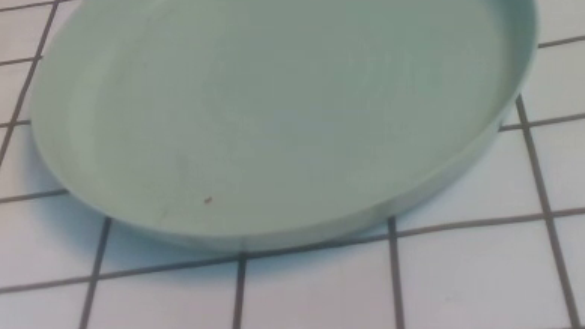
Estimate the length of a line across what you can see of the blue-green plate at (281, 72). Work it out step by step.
Real size ~ 19.7 cm
Opposite edges: (34, 138), (537, 13)
Apparent size = sqrt((537 - 34)**2 + (138 - 13)**2) = 518 px
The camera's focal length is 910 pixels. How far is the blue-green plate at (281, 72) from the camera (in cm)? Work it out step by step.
Distance from the camera = focal length * real size / apparent size = 910 * 19.7 / 518 = 34.6 cm
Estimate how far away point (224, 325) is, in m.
0.292
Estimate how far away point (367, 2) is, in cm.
39.5
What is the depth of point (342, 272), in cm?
29.9
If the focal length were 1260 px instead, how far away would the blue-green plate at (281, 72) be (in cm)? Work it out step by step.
Distance from the camera = focal length * real size / apparent size = 1260 * 19.7 / 518 = 47.9 cm
